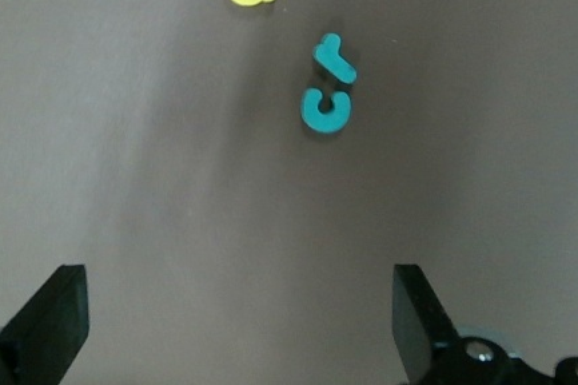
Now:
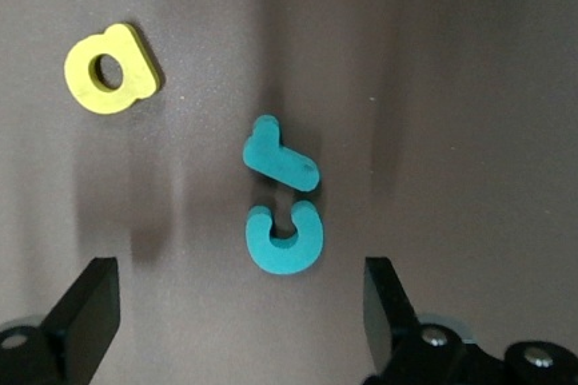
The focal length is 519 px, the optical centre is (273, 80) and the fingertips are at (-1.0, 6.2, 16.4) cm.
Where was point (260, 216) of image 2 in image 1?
[314, 91]
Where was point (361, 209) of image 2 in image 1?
[375, 104]
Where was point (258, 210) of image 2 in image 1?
[313, 89]
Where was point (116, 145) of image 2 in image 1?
[239, 26]
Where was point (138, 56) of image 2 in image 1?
out of view
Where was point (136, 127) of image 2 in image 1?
[254, 19]
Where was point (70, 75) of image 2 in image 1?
out of view
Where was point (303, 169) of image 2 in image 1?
[348, 69]
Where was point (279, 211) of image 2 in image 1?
[325, 93]
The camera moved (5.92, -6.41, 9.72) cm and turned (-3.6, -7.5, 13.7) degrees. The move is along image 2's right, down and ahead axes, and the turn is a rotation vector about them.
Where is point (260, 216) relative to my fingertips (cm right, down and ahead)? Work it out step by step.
In image 1: (314, 91)
Lens distortion: small
Corrected for the turn = (314, 91) rotated by (3.6, 7.5, -13.7) degrees = (380, 40)
Disparity in y = 40 - 216 = -176 px
Pixels from centre = 40 - 80 = -40 px
Depth = (focal length · move down - pixels from centre · move ahead) / disparity = (519 · (-6.41) - (-40) · 9.72) / (-176) = (-3326.79 - (-388.8)) / (-176) = -2937.99 / (-176) = 16.7 cm
Right of the camera = (x - centre x) · depth / focal length = (260 - 273) · 16.7 / 519 = -0.4 cm
Down from the camera = (y - centre y) · depth / focal length = (216 - 80) · 16.7 / 519 = 4.4 cm
From the fingertips = (right, down, depth) - fingertips = (-0.4, 4.4, 16.7) - (-1.0, 6.2, 16.4) = (0.6, -1.8, 0.3) cm
If I closed now, would that point be between the fingertips? no
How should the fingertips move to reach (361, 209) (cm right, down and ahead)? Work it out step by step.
In image 1: (375, 104)
Lens distortion: small
Corrected for the turn = (375, 104) rotated by (3.6, 7.5, -13.7) degrees = (446, 38)
Disparity in y = 38 - 209 = -171 px
Pixels from centre = 38 - 80 = -42 px
Depth = (focal length · move down - pixels from centre · move ahead) / disparity = (519 · (-6.41) - (-42) · 9.72) / (-171) = (-3326.79 - (-408.24)) / (-171) = -2918.55 / (-171) = 17.1 cm
Right of the camera = (x - centre x) · depth / focal length = (361 - 273) · 17.1 / 519 = 2.9 cm
Down from the camera = (y - centre y) · depth / focal length = (209 - 80) · 17.1 / 519 = 4.3 cm
From the fingertips = (right, down, depth) - fingertips = (2.9, 4.3, 17.1) - (-1.0, 6.2, 16.4) = (3.9, -1.9, 0.7) cm
If I closed now, would that point be between the fingertips? no
